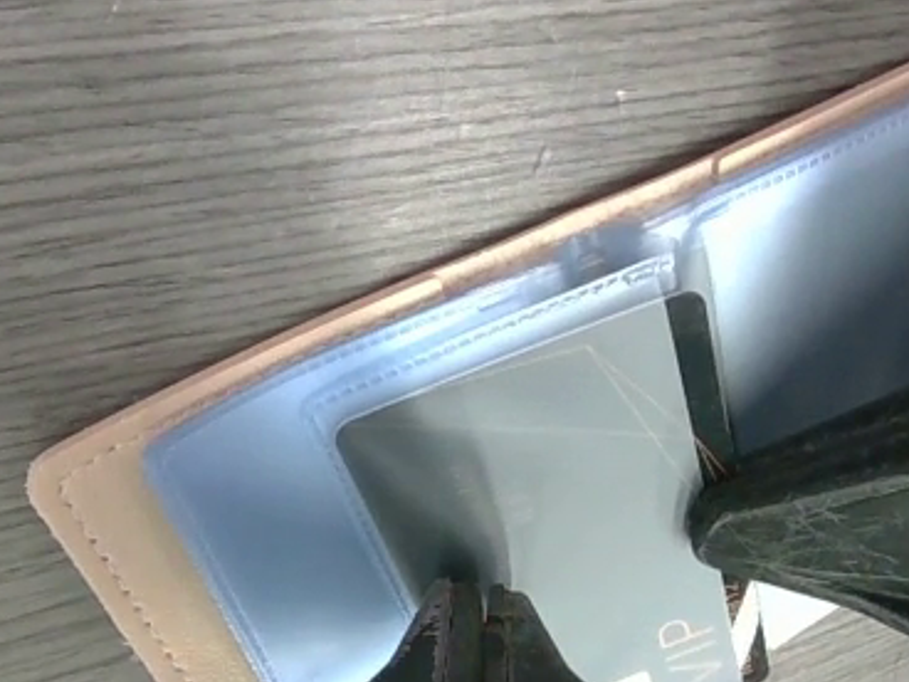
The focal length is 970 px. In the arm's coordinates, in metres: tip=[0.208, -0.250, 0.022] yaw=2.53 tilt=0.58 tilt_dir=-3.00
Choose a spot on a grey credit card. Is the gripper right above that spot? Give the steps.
Grey credit card: at (539, 473)
Where the gripper would land: (464, 589)
Gap right in the image ≈ 0.012 m
Gap up in the image ≈ 0.018 m
Image right, in the arm's axes = (cos(yaw), sin(yaw)) = (cos(2.53), sin(2.53)) = (-0.819, 0.574)
Image up, in the arm's axes = (-sin(yaw), cos(yaw)) = (-0.574, -0.819)
Move = gap right × image right + gap up × image up = 0.012 × (-0.819, 0.574) + 0.018 × (-0.574, -0.819) = (-0.020, -0.008) m
Goal = tip + move = (0.208, -0.250) + (-0.020, -0.008) = (0.188, -0.258) m
Distance to move = √((-0.020)² + (-0.008)²) = 0.022 m
Lined up (within 0.02 m)? 0.022 ≥ 0.02, so no
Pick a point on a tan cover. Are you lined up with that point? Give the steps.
Tan cover: at (95, 502)
Where the gripper would land: (464, 589)
Gap right in the image ≈ -0.051 m
Gap up in the image ≈ 0.025 m
Image right, in the arm's axes = (cos(yaw), sin(yaw)) = (cos(2.53), sin(2.53)) = (-0.819, 0.574)
Image up, in the arm's axes = (-sin(yaw), cos(yaw)) = (-0.574, -0.819)
Move = gap right × image right + gap up × image up = -0.051 × (-0.819, 0.574) + 0.025 × (-0.574, -0.819) = (0.027, -0.050) m
Goal = tip + move = (0.208, -0.250) + (0.027, -0.050) = (0.235, -0.300) m
Distance to move = √(0.027² + (-0.050)²) = 0.057 m
Lined up (within 0.02 m)? 0.057 ≥ 0.02, so no
